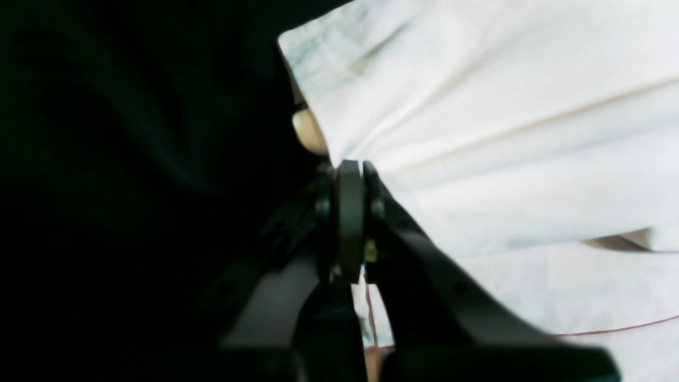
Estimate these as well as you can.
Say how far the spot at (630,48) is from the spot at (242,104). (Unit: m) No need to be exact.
0.21 m.
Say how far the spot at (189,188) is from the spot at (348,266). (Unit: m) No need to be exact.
0.12 m.
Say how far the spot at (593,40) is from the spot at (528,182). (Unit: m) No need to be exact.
0.08 m.
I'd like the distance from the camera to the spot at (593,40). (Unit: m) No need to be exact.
0.15 m.
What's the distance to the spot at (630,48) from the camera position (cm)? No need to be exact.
14 cm.
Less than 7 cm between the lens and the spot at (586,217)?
No.
